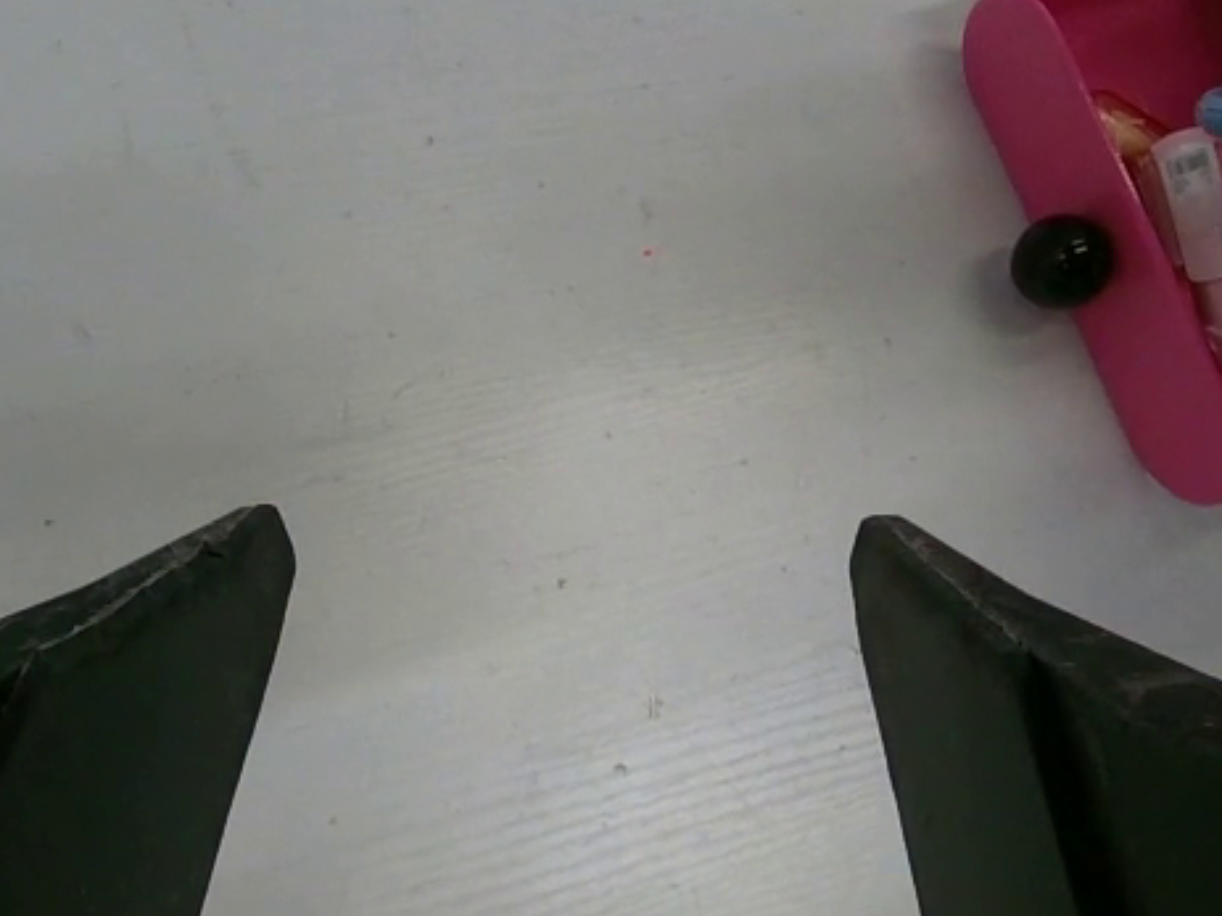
1. What width must the gripper clear to close on the round black knob at column 1064, row 257 in centimeters?
3.1 cm
2. how far away is the round black knob at column 1064, row 257 from the camera in this shot
Answer in centimeters.
31.9 cm
